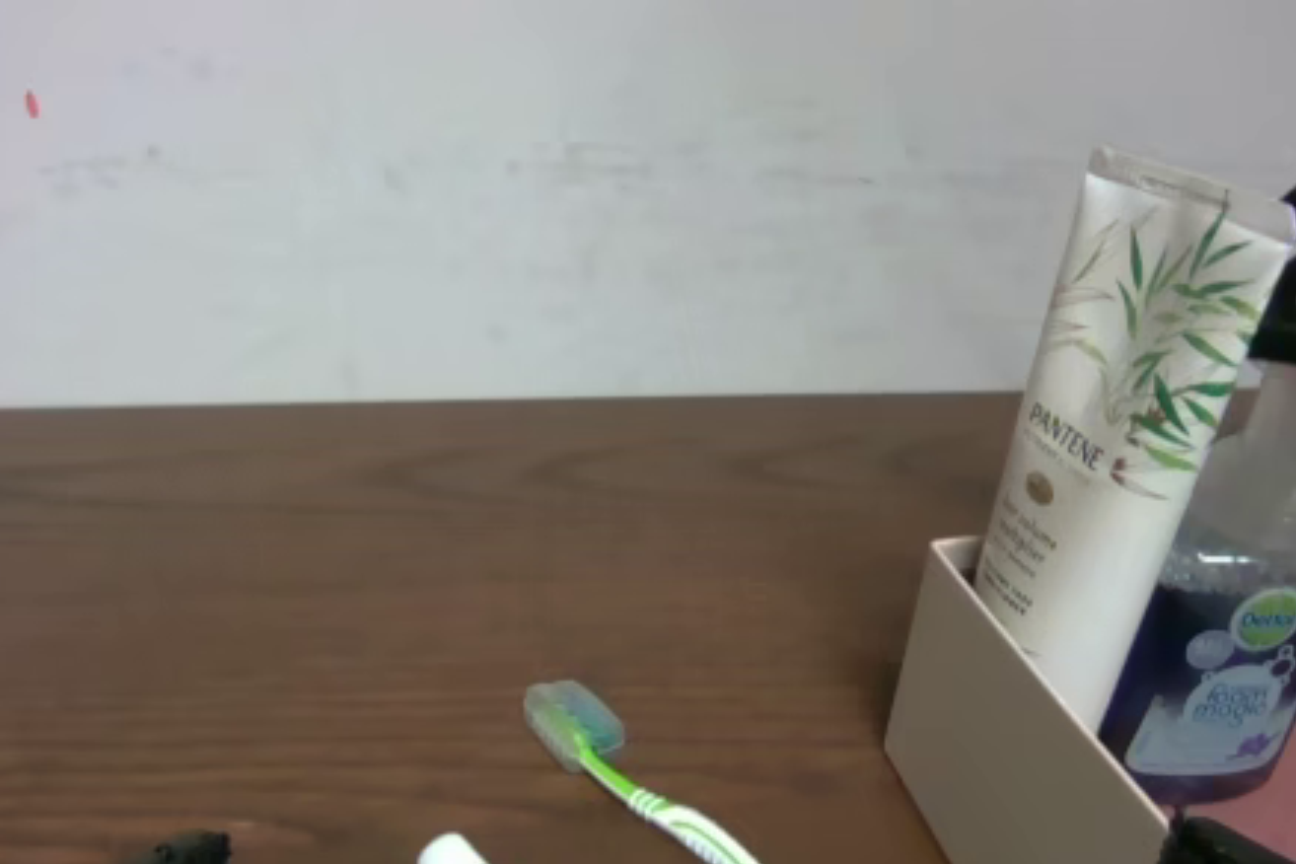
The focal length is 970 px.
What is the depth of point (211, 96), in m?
0.500
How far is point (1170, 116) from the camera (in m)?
0.591
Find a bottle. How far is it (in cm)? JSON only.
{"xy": [1264, 581], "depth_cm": 29.2}
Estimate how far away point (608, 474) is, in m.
0.536
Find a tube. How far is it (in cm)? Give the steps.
Location: (1179, 238)
Opposite edges: (1014, 639), (1201, 179)
Size in the image = sqrt((1201 - 1014)**2 + (639 - 179)**2) = 497 px
Physical size ~ 12.8 cm
Depth = focal length * physical size / size in the image = 970 * 12.8 / 497 = 25.0 cm
